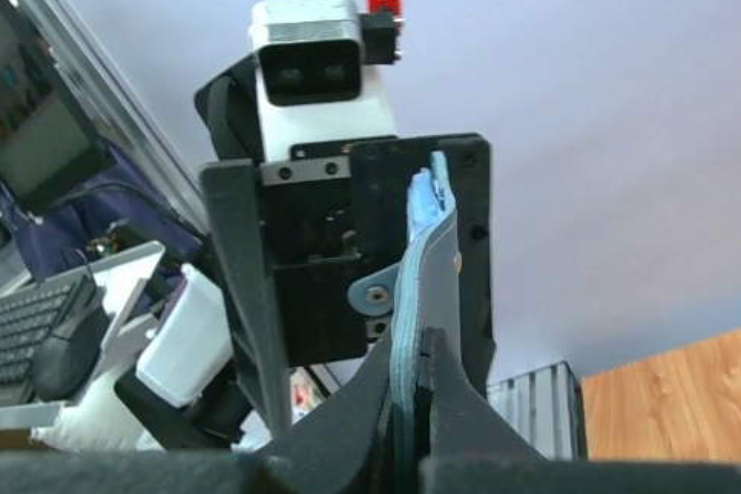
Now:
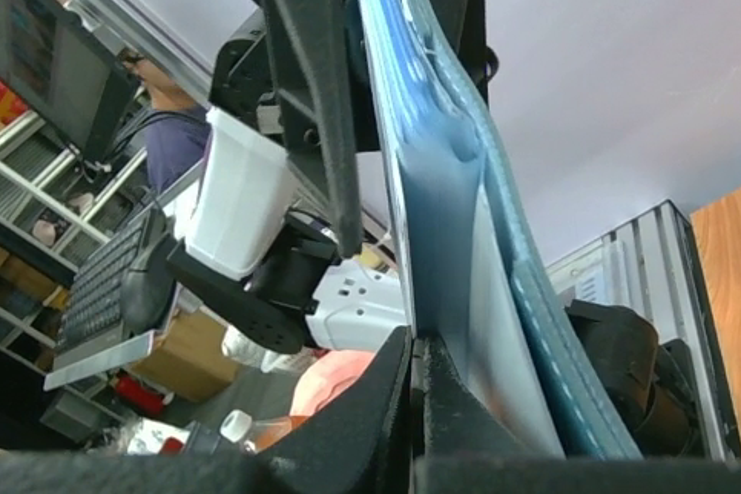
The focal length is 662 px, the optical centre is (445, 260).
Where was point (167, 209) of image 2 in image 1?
[99, 277]
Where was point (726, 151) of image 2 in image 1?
[620, 329]
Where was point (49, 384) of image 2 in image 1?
out of view
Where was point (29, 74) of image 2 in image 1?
out of view
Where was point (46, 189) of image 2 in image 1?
out of view
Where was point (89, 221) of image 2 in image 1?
out of view
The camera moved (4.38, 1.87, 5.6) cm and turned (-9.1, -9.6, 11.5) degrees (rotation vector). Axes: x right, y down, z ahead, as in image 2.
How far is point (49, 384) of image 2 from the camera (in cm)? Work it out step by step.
Same point in image 1: out of view, so can't triangulate
Depth by eye ≈ 84.0 cm
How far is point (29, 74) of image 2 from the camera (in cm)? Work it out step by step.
Same point in image 1: out of view, so can't triangulate
Depth by eye ≈ 67.8 cm
